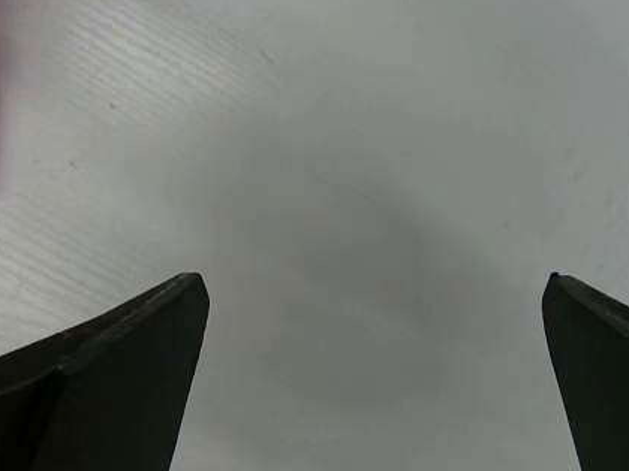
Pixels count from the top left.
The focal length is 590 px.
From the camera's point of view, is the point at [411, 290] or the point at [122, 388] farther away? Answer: Out of the point at [122, 388] and the point at [411, 290], the one further from the camera is the point at [411, 290].
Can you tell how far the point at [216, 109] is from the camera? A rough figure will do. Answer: The distance from the camera to the point at [216, 109] is 227 millimetres.
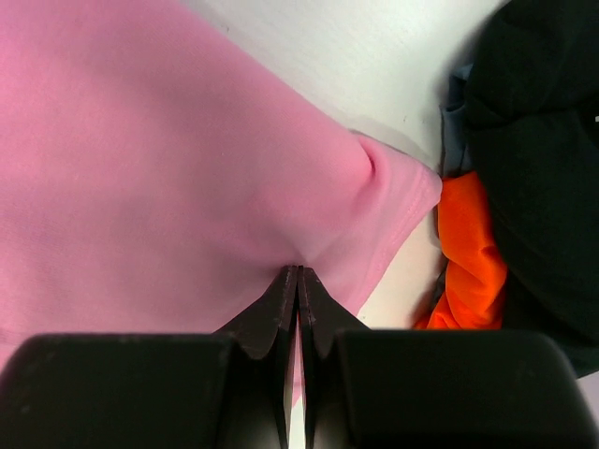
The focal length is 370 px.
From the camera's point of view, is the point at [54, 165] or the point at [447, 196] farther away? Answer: Out of the point at [447, 196] and the point at [54, 165], the one further from the camera is the point at [447, 196].
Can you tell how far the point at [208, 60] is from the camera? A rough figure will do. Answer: The distance from the camera to the point at [208, 60] is 106 millimetres.
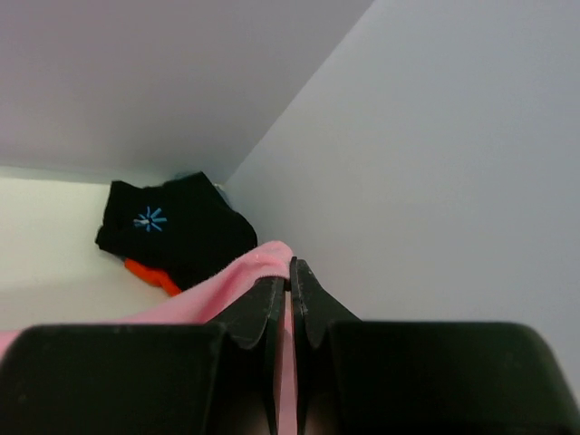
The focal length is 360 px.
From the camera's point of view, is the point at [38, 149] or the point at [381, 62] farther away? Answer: Out of the point at [381, 62] and the point at [38, 149], the one further from the camera is the point at [38, 149].
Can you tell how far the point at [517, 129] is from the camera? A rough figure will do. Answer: The distance from the camera to the point at [517, 129] is 337 millimetres.
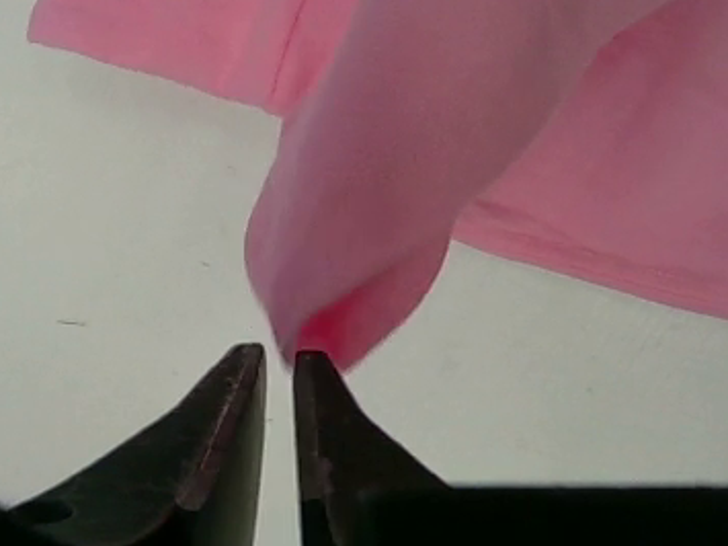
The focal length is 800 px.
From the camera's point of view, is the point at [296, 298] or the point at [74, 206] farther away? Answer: Out of the point at [74, 206] and the point at [296, 298], the one further from the camera is the point at [74, 206].
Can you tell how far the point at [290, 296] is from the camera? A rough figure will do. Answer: The distance from the camera to the point at [290, 296] is 140 millimetres.
